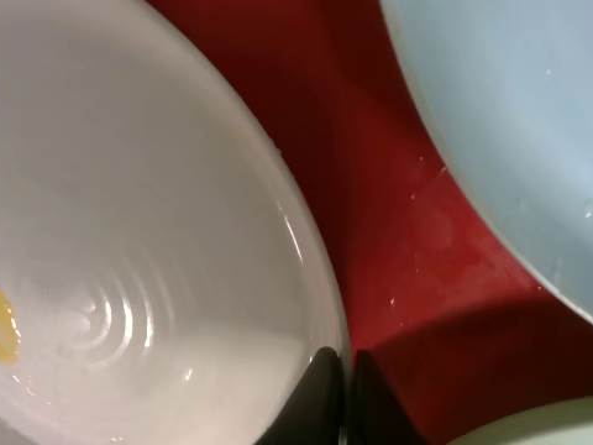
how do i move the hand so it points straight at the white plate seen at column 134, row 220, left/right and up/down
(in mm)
56 mm left / 27 mm up.
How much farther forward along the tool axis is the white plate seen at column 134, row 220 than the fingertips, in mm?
Roughly 24 mm.
